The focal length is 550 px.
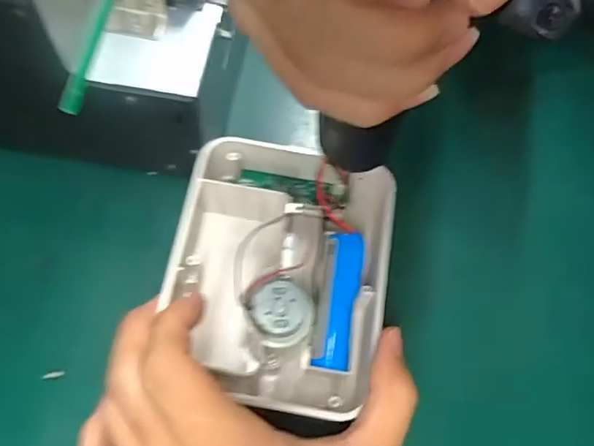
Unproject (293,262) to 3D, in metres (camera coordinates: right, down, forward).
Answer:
(-0.002, 0.021, 0.288)

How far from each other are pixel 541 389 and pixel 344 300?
152 mm

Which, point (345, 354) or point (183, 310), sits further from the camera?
point (345, 354)

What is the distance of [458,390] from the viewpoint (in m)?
0.34

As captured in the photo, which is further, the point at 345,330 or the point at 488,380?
the point at 488,380

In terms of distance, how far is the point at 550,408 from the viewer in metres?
0.32

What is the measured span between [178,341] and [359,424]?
0.262 feet

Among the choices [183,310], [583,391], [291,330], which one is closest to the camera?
[183,310]

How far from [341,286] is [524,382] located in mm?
148

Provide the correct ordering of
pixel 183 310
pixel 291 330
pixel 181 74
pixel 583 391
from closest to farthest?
1. pixel 183 310
2. pixel 291 330
3. pixel 181 74
4. pixel 583 391

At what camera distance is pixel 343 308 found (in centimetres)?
26.4

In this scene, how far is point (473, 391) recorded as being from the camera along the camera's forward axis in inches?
13.22

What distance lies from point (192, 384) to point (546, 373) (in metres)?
0.23

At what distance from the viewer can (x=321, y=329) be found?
0.859 feet

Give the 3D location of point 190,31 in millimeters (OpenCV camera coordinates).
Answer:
(-53, -95, 270)

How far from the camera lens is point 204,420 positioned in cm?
19.0

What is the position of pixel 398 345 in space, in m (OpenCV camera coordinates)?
(0.044, 0.053, 0.236)

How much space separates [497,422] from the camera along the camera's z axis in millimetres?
325

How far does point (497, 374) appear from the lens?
336mm

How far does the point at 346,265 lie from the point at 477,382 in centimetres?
13.4

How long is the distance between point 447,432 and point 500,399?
0.124 feet

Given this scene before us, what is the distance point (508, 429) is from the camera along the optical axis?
0.32 metres
